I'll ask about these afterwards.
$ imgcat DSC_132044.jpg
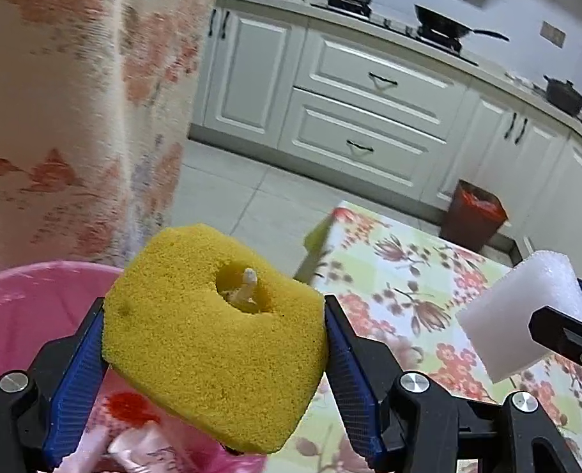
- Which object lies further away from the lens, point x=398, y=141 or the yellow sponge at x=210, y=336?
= point x=398, y=141
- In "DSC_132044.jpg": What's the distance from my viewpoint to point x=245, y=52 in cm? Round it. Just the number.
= 159
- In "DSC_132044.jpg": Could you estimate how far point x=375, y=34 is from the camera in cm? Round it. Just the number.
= 143
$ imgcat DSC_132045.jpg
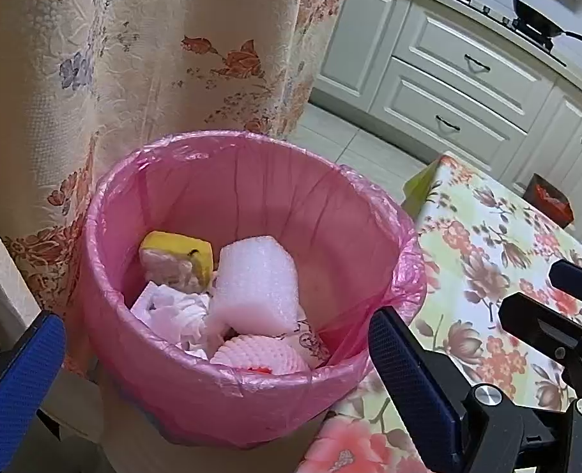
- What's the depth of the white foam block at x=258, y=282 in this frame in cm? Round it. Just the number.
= 32
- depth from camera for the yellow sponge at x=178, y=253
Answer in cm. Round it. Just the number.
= 33
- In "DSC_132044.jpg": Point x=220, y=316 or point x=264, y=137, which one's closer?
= point x=220, y=316
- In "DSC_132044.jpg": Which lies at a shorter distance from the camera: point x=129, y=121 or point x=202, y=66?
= point x=129, y=121
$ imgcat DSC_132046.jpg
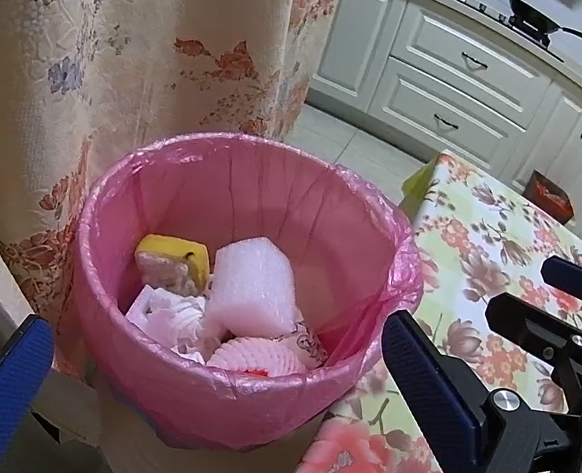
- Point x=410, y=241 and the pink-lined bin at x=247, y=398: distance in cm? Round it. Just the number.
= 17
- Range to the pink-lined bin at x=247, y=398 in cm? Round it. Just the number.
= 19
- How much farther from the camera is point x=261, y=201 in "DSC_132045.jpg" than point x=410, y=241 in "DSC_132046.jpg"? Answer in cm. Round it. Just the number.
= 10
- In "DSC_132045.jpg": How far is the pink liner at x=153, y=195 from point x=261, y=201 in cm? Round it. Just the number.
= 11
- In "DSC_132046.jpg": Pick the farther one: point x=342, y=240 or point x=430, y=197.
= point x=430, y=197
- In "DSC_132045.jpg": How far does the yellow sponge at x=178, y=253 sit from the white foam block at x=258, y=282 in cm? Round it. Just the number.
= 7
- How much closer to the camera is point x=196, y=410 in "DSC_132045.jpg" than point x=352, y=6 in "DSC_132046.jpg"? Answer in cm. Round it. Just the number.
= 134
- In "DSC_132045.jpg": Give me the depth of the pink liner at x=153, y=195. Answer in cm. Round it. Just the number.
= 33
